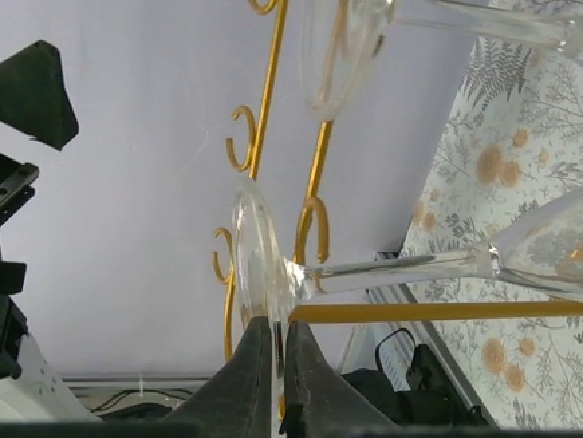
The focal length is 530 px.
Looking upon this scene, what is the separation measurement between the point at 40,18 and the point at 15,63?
35.9 centimetres

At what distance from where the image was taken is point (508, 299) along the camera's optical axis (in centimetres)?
56.7

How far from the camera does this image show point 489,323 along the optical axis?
0.593m

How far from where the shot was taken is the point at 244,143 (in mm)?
741

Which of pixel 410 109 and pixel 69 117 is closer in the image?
pixel 69 117

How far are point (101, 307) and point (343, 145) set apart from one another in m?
0.458

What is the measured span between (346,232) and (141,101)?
0.371 m

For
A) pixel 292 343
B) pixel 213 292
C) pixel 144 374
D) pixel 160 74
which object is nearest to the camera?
pixel 292 343

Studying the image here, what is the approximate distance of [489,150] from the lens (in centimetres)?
62.3

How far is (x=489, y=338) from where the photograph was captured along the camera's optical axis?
1.936ft

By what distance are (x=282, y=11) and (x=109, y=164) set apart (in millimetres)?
529

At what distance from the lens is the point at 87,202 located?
0.735m

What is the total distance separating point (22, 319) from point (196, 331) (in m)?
0.457

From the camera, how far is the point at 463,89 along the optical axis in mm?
687

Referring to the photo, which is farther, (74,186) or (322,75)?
(74,186)

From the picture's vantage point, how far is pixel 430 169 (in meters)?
0.748

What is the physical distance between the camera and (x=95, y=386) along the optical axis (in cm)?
88.7

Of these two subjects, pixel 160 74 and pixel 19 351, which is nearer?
pixel 19 351

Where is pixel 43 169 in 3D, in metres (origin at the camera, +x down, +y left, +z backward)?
(-0.066, 0.332, -0.701)

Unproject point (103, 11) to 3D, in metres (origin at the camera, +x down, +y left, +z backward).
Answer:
(-0.241, 0.219, -0.624)

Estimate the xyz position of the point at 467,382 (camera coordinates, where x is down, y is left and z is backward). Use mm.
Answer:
(198, -213, -623)

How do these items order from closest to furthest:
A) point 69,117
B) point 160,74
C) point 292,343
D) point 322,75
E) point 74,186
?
1. point 292,343
2. point 322,75
3. point 69,117
4. point 160,74
5. point 74,186

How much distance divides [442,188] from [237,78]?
0.308 meters
